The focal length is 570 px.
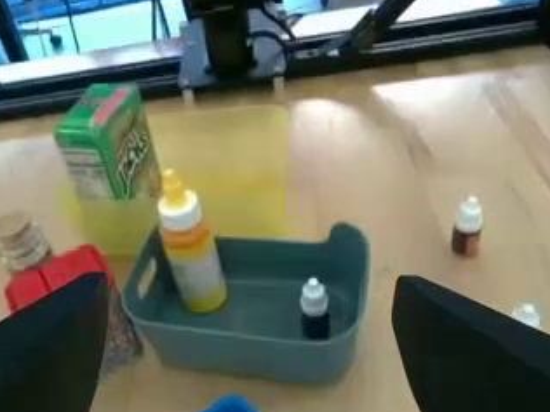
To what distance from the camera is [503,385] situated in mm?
78

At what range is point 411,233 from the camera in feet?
1.525

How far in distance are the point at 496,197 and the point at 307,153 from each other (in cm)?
17.2

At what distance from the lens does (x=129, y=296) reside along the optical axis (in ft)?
1.207

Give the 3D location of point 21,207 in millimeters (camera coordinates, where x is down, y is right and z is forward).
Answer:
(2, -256, 542)

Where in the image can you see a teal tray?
(253, 324)

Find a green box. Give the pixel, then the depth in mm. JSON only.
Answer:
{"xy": [108, 143], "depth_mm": 418}

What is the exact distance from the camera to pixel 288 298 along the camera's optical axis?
0.421 metres

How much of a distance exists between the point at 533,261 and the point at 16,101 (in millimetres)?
599

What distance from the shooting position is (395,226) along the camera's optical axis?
474mm

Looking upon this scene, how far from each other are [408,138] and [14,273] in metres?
0.381

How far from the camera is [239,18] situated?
24.96 inches

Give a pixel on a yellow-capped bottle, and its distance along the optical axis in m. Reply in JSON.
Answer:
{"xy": [188, 249], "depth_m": 0.376}

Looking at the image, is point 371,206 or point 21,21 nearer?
point 371,206

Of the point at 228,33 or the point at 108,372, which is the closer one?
the point at 108,372

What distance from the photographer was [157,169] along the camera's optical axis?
50.1 centimetres

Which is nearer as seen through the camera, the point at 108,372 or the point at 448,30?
the point at 108,372

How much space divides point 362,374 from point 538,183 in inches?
9.38

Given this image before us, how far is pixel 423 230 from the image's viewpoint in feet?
1.533

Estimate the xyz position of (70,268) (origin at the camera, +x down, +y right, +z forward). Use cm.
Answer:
(4.1, -13.3, 35.3)

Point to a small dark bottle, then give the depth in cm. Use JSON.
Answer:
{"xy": [314, 308], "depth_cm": 37.4}
